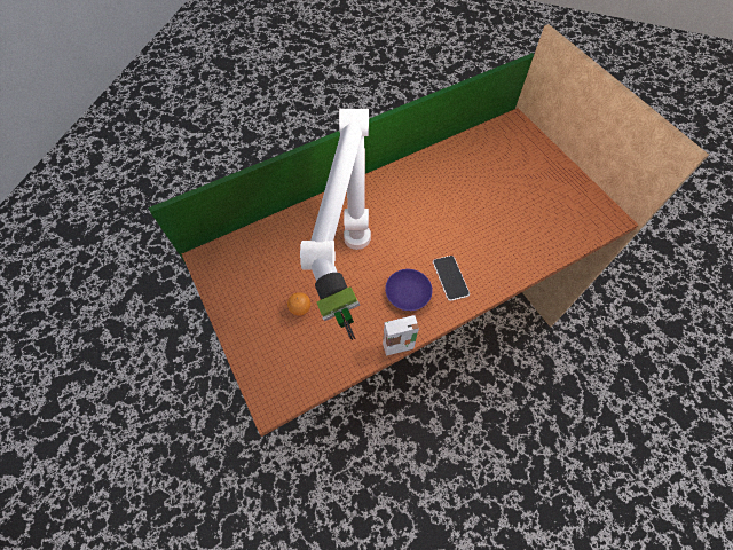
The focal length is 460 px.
| the phone at pixel 450,277 distance to camera | 1.49 m |
| the box at pixel 400,335/the bowl at pixel 408,289 farther from lens | the bowl |
| distant one of the surface at 448,275, the surface at 472,328 | the surface at 472,328 |
| the surface at 323,209 distance from lens | 1.11 m |
| the surface at 459,275 camera depth | 1.49 m |
| distance camera to the surface at 393,115 | 1.56 m |
| the surface at 142,537 depth estimate | 1.93 m |
